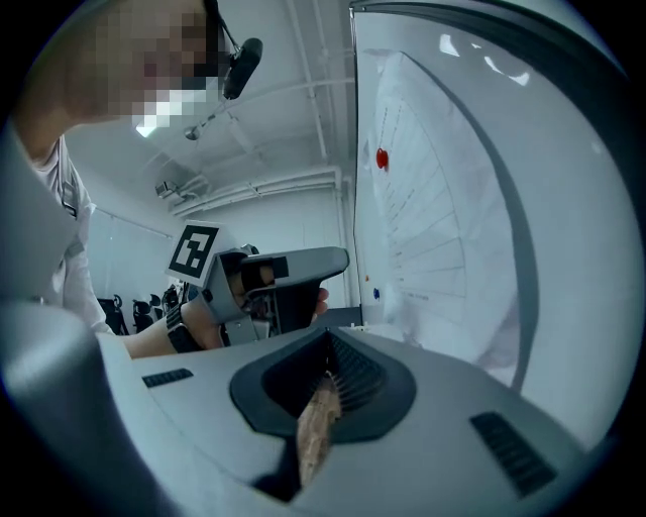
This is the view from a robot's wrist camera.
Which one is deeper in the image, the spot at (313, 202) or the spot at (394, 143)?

The spot at (313, 202).

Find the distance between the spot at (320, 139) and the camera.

Approximately 164.3 cm.

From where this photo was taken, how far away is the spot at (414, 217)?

Approximately 13.1 cm.

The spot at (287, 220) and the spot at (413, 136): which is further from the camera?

The spot at (287, 220).

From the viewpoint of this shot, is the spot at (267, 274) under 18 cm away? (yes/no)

Yes.

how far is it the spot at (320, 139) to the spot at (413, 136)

Approximately 205.2 cm.

